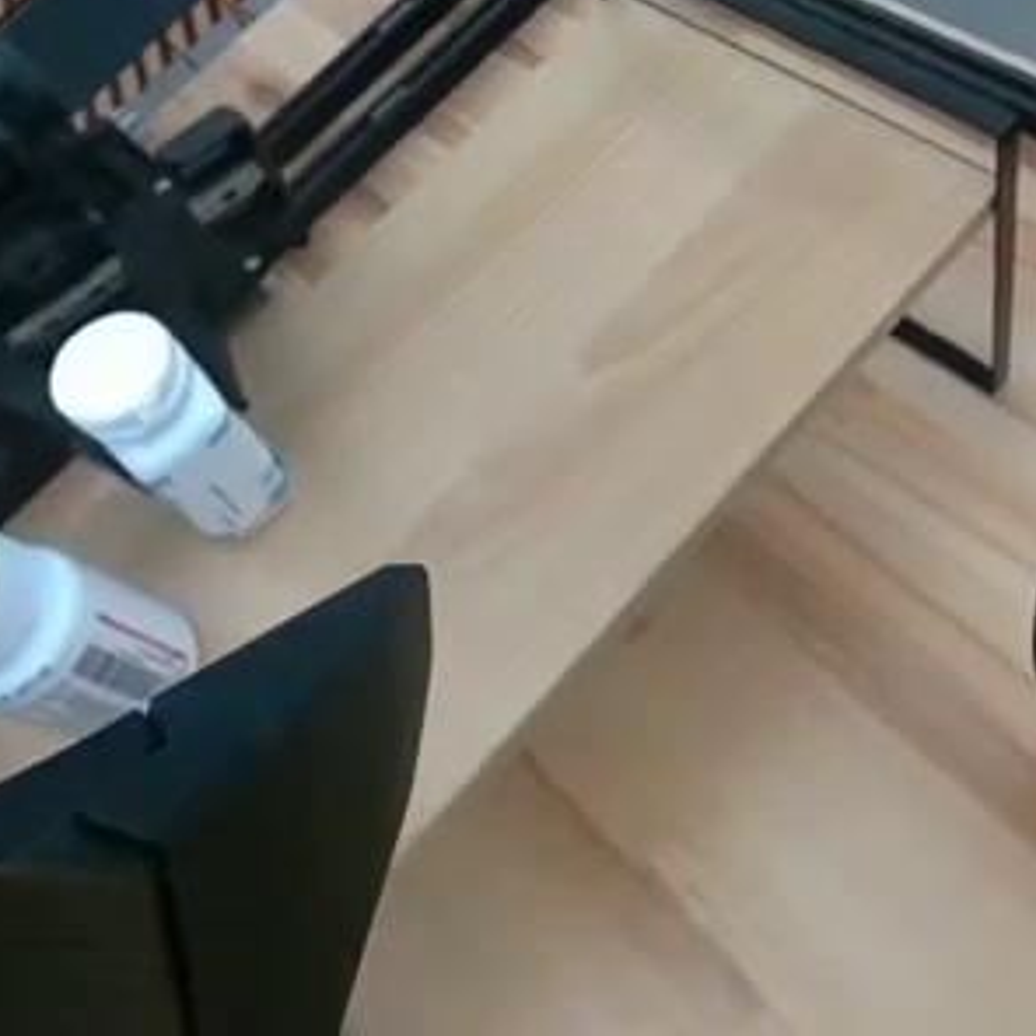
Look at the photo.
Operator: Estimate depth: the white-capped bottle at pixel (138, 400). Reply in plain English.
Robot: About 346 millimeters from the camera.
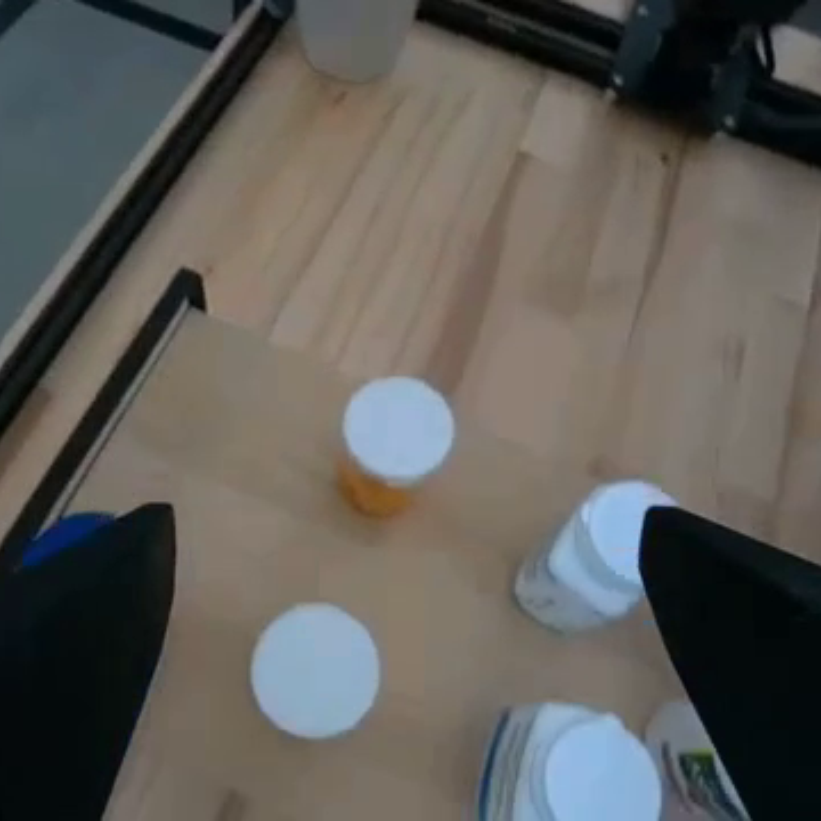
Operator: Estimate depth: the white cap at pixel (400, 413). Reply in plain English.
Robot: About 305 millimeters from the camera.
